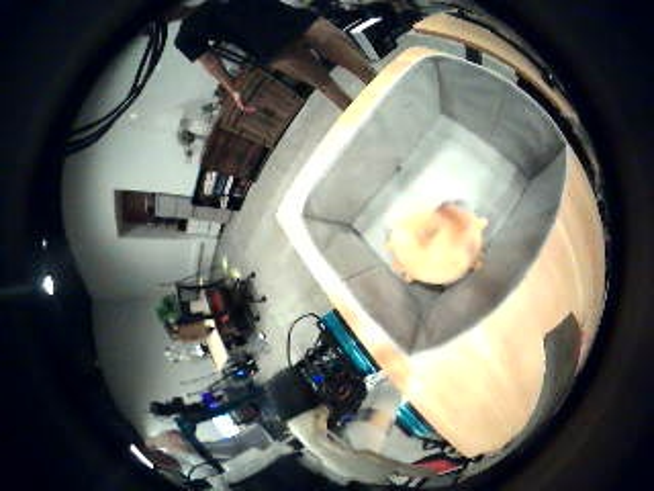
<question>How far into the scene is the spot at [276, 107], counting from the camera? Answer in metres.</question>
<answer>Approx. 1.43 meters.</answer>
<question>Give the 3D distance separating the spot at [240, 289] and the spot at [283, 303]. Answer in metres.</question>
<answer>Approx. 1.10 meters.</answer>
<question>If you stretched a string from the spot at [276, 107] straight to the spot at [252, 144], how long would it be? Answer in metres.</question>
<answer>Approx. 0.57 meters.</answer>
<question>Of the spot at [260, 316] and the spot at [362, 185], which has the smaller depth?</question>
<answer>The spot at [362, 185].</answer>
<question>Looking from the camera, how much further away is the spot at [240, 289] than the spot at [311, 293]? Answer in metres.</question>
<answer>Approx. 0.86 meters.</answer>
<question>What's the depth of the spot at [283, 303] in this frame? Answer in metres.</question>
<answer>Approx. 1.72 meters.</answer>
